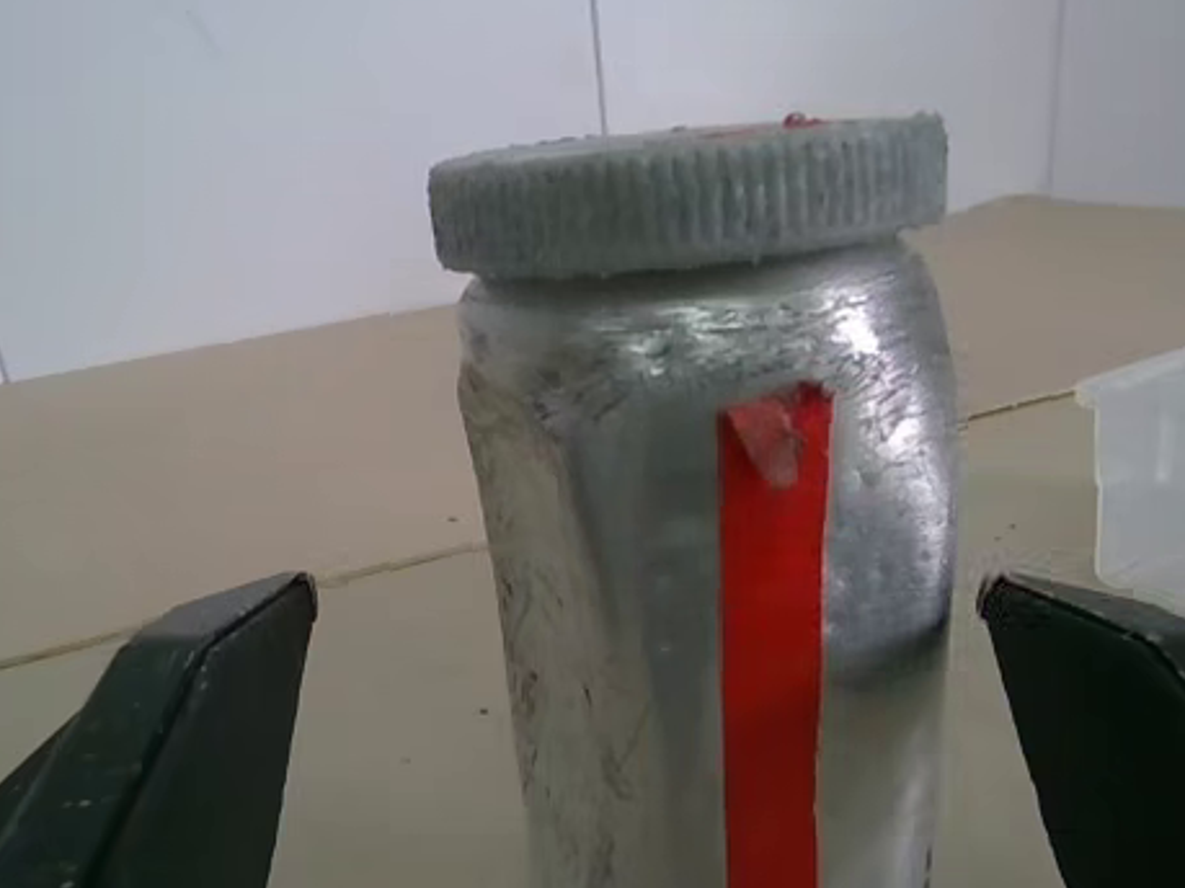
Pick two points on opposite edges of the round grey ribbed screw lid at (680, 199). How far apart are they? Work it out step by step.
Physical span ~ 4.7 cm
Endpoints: (431, 223), (945, 174)
Span in the image = sqrt((945 - 431)**2 + (223 - 174)**2) = 516 px
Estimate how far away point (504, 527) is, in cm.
10.1
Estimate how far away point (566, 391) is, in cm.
8.8
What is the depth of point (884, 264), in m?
0.088
